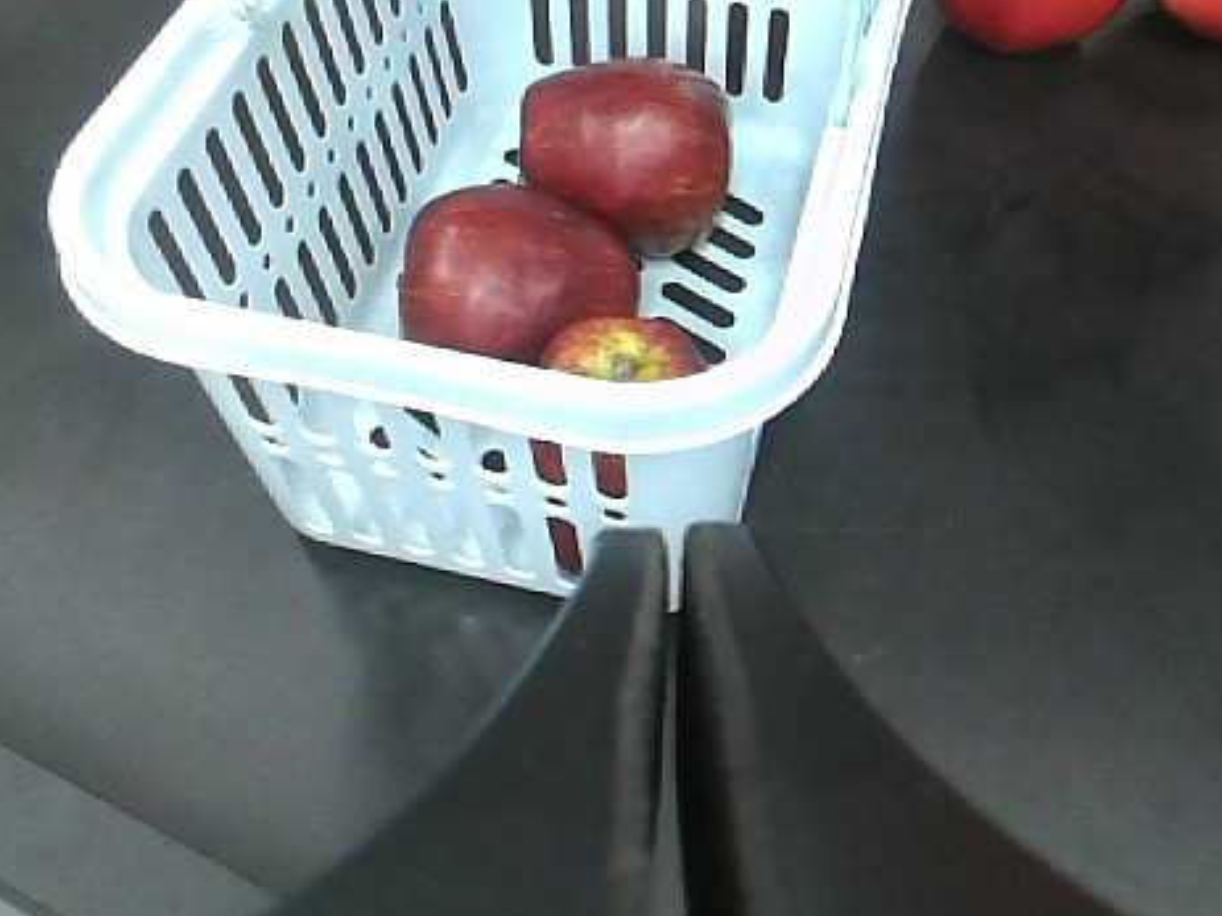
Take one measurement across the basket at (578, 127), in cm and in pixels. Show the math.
Physical size: about 19.7 cm
Edge pixels: (154, 37), (869, 189)
Apparent size = sqrt((869 - 154)^2 + (189 - 37)^2) = 731 px
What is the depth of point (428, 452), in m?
0.349
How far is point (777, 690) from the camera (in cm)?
8.8
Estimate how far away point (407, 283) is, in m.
0.420
